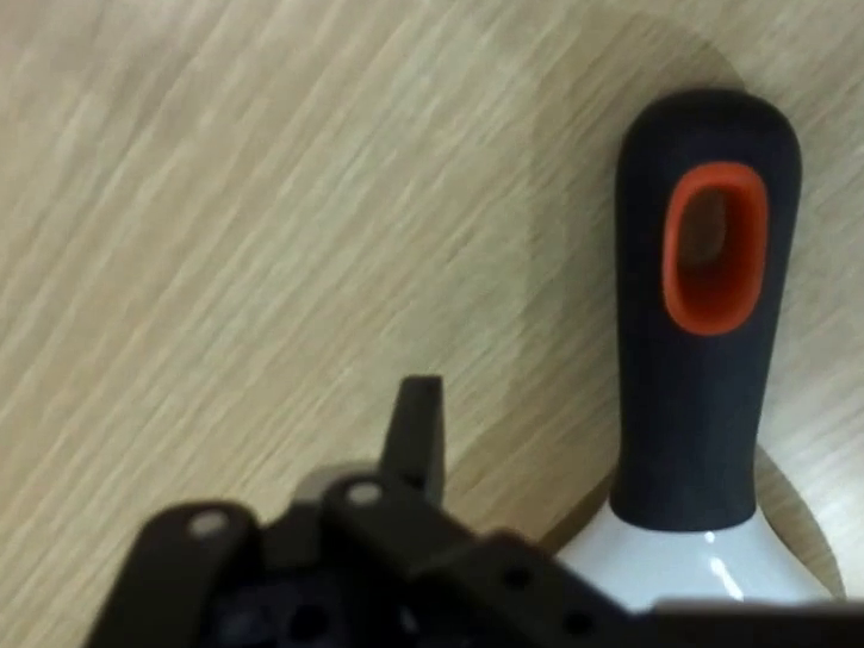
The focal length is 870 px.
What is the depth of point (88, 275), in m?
0.206
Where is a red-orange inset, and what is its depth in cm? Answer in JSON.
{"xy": [709, 290], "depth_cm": 18.6}
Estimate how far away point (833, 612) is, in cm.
9.6
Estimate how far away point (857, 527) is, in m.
0.257
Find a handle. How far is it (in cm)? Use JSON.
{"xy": [709, 144], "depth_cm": 16.8}
